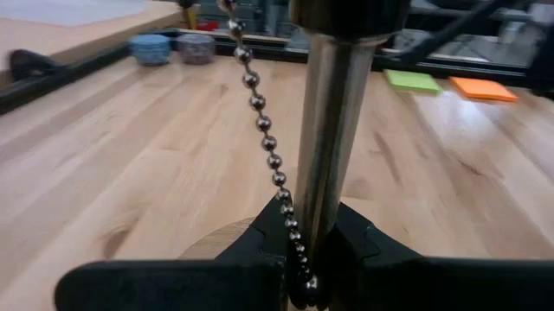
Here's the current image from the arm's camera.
[INFO] depth at pixel 361,146: 28.2 cm
[INFO] pixel 54,89 / pixel 468,253 distance: 44.4 cm
[INFO] lens-to-pixel 439,102 distance: 37.5 cm
[INFO] pixel 54,89 camera depth: 32.8 cm
[INFO] nearest to cam (pixel 468,253|pixel 488,270): pixel 488,270
[INFO] depth of pixel 250,194: 21.8 cm
[INFO] pixel 525,182 to pixel 439,102 straight line: 15.7 cm
[INFO] pixel 525,182 depth: 25.2 cm
